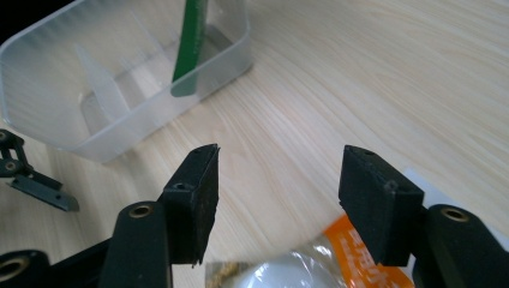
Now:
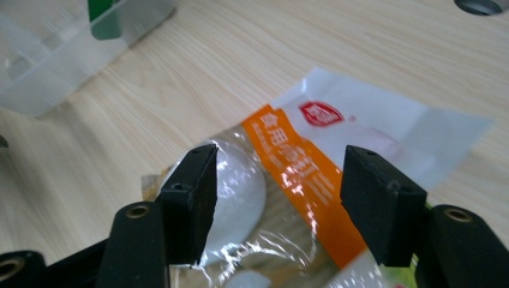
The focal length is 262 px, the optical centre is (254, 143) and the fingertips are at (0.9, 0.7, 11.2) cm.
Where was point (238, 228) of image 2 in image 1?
out of view
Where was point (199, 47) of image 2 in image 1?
[275, 115]
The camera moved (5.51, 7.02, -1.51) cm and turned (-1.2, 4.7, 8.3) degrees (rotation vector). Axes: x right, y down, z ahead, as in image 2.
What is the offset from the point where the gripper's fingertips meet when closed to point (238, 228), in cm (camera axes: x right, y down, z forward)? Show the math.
Same point in image 1: out of view, so can't triangulate
Depth by eye ≈ 15.6 cm
Right of the camera = (x − centre x) × depth ÷ focal length = (238 − 254) × 15.6 ÷ 262 = -1.0 cm
Down from the camera = (y − centre y) × depth ÷ focal length = (228 − 143) × 15.6 ÷ 262 = 5.1 cm
Offset = (right, down, depth) − fingertips = (-1.0, 5.1, 15.6) − (0.9, 0.7, 11.2) = (-1.9, 4.4, 4.4) cm
If I closed now, would that point be between the fingertips? no
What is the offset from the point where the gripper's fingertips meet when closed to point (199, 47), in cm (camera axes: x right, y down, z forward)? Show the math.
Same point in image 1: (275, 115)
Lens distortion: small
Corrected for the turn = (275, 115) rotated by (1.2, -4.7, -8.3) degrees = (249, 108)
Parallax in y = 108 − 47 = 61 px
Pixels from centre = 108 − 143 = -35 px
Depth = (focal length × move down − pixels from centre × move ahead) ÷ parallax = (262 × 7.02 − (-35) × (-1.51)) ÷ 61 = (1839.24 − 52.85) ÷ 61 = 1786.39 ÷ 61 = 29.3 cm
Right of the camera ≈ -6.1 cm
Down from the camera ≈ -10.9 cm
Offset = (right, down, depth) − fingertips = (-6.1, -10.9, 29.3) − (0.9, 0.7, 11.2) = (-7.0, -11.6, 18.1) cm
If I closed now, would that point be between the fingertips? no
